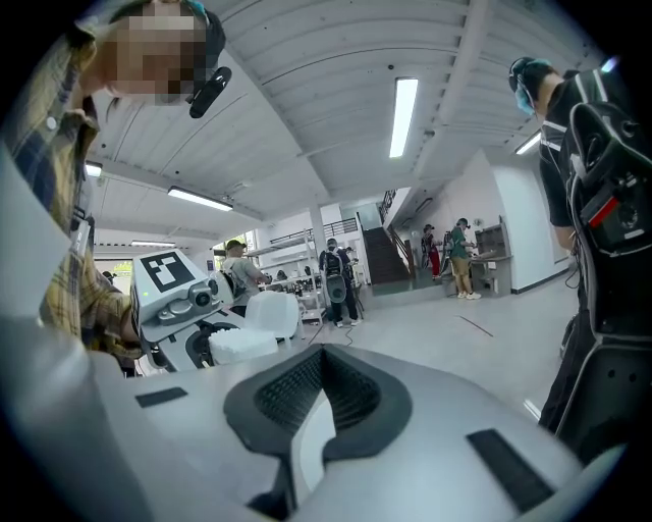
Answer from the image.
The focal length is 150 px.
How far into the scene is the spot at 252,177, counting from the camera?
225.4cm
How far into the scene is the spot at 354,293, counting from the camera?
276.2cm
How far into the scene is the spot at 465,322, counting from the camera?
161.3cm
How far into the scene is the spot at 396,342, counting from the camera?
174.5cm
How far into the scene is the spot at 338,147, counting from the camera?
198.1cm
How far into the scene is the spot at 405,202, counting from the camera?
388.7cm
